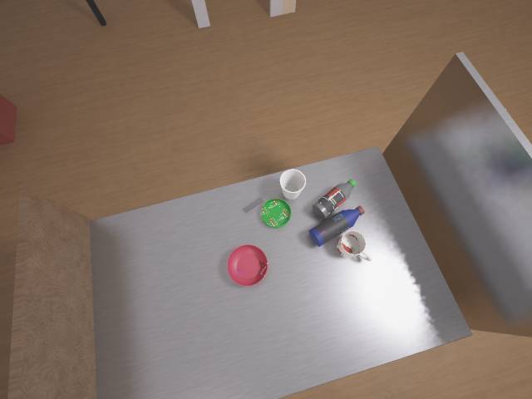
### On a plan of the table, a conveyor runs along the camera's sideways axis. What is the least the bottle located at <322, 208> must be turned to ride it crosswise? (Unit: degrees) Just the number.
53

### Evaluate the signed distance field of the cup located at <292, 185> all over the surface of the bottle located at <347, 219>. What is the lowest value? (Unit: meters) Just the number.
0.118

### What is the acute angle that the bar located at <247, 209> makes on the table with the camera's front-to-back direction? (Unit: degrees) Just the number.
56

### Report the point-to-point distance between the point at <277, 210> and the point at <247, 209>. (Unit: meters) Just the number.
0.103

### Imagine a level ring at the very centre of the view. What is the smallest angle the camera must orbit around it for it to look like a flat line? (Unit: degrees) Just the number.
69

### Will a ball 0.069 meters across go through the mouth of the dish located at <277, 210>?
Yes.

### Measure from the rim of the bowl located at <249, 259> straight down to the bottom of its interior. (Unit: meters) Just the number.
0.034

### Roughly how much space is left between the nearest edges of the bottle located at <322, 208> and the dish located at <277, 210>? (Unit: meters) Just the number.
0.072

